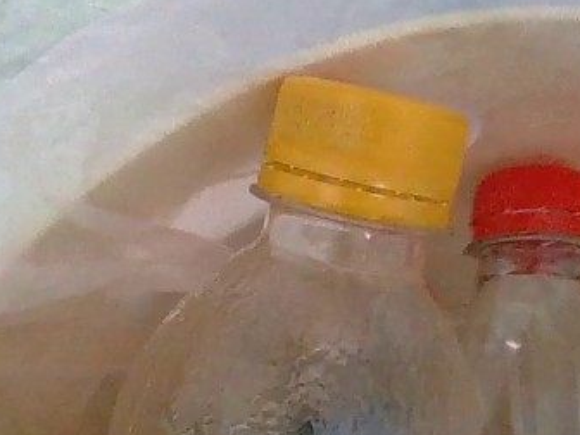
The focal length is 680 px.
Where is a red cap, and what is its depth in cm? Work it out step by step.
Position in the image: (542, 197)
Endpoints: (536, 163), (536, 233)
Size in pixels = 233 - 163 = 70 px
True size ~ 1.6 cm
Depth = focal length * true size / size in pixels = 680 * 1.6 / 70 = 15.5 cm
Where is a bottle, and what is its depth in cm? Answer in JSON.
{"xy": [292, 418], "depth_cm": 9.3}
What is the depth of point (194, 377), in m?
0.100
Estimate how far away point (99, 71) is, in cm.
10.0
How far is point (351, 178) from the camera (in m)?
0.098
